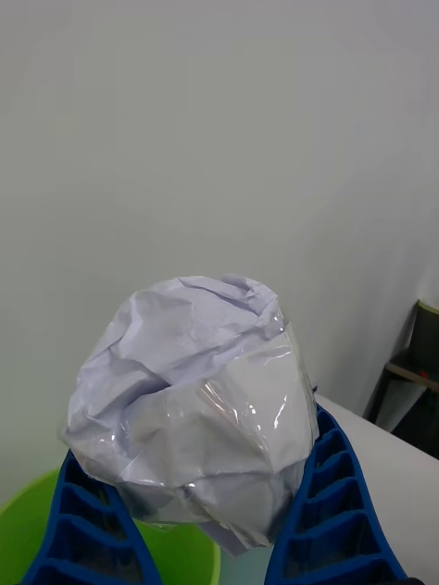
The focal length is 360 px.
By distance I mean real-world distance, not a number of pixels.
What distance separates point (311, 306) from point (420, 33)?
607 millimetres

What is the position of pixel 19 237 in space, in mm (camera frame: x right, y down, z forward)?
(-174, -48, 314)

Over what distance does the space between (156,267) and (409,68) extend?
2.369 ft

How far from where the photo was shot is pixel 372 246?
0.912 meters

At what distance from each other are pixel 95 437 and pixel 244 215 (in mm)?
459

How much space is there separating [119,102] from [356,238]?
632 millimetres

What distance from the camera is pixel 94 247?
36.9cm

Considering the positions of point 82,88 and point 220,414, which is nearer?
point 220,414

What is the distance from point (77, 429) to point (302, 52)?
22.31 inches

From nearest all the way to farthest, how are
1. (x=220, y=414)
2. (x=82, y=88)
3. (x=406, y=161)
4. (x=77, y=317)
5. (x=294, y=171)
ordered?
(x=220, y=414)
(x=82, y=88)
(x=77, y=317)
(x=294, y=171)
(x=406, y=161)

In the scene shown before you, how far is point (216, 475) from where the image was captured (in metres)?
0.089

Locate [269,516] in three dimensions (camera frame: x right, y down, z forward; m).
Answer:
(0.013, 0.059, 0.095)

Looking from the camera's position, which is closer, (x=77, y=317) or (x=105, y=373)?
(x=105, y=373)

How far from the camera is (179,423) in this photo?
8.8cm

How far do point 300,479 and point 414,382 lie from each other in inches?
62.98

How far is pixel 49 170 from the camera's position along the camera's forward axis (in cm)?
31.3

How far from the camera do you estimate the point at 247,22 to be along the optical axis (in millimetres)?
415

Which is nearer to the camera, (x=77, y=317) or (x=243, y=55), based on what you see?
(x=77, y=317)

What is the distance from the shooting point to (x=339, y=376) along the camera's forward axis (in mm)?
1017

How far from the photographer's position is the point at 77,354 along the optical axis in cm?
39.3

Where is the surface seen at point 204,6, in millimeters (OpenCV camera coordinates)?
(-16, -293, 369)

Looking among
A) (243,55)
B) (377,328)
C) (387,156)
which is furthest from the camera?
(377,328)

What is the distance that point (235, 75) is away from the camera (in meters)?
0.428
